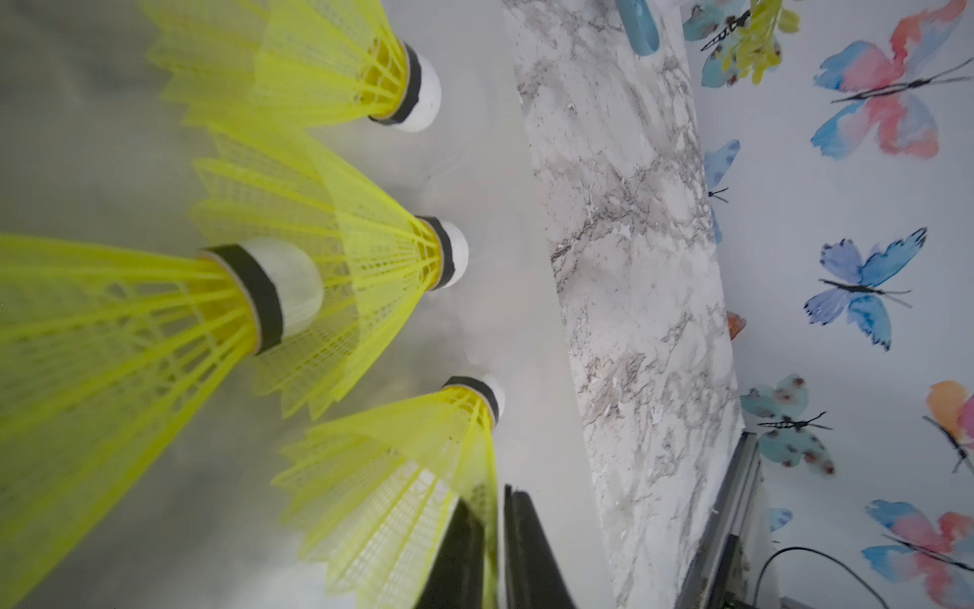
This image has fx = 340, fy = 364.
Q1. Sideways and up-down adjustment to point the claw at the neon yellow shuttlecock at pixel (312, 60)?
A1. Left by 1.9 inches, up by 4.0 inches.

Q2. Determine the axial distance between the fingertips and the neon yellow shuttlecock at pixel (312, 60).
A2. About 1.9 inches.

